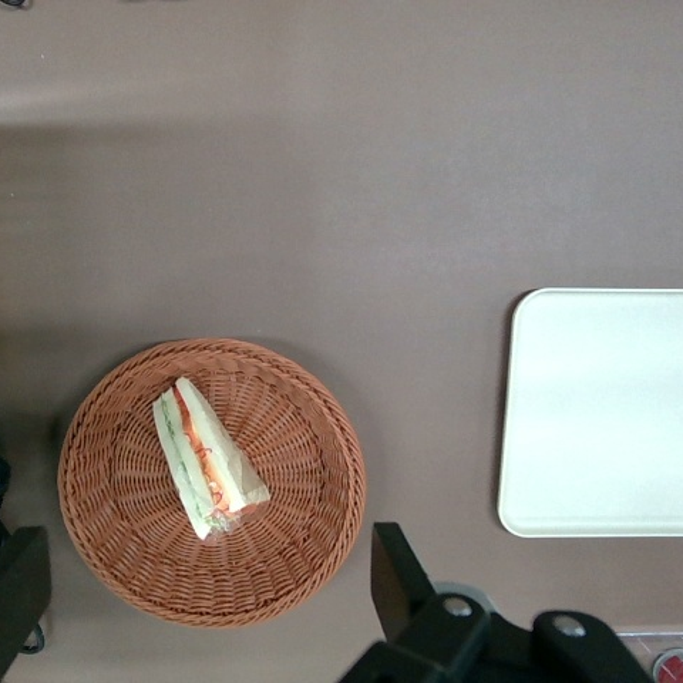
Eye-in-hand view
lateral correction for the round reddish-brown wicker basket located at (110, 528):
left by 16.2 centimeters
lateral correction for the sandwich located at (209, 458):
left by 4.9 centimeters
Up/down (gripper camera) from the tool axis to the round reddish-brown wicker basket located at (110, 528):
down
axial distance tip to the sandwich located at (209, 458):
30.3 centimeters
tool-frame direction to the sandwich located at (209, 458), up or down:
down
